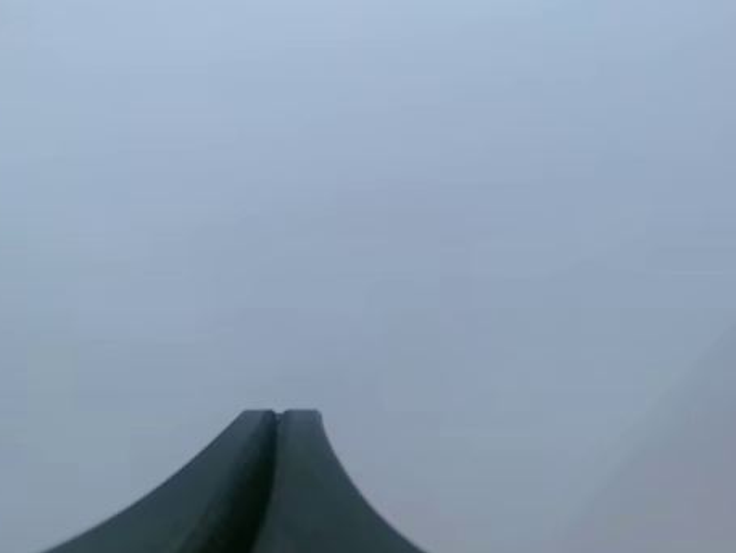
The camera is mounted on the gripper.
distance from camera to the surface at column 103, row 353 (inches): 11.1
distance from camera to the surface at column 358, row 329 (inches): 12.6
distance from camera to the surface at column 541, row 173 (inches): 13.0
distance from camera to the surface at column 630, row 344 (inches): 15.0
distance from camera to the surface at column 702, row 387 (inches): 16.2
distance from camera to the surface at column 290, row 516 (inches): 3.1
